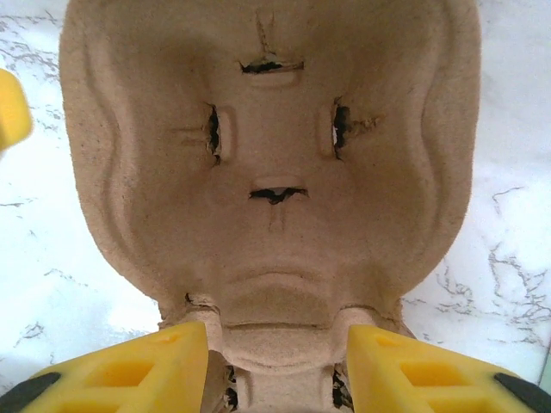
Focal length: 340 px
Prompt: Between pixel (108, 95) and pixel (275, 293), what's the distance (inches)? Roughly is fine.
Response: 3 inches.

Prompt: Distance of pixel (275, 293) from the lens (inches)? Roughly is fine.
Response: 4 inches.

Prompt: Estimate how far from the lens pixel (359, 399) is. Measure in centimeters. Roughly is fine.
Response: 8 centimeters.

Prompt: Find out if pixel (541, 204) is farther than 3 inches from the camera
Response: Yes.

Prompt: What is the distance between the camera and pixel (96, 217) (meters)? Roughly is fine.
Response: 0.09 meters.

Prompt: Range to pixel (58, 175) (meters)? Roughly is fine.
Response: 0.17 meters.

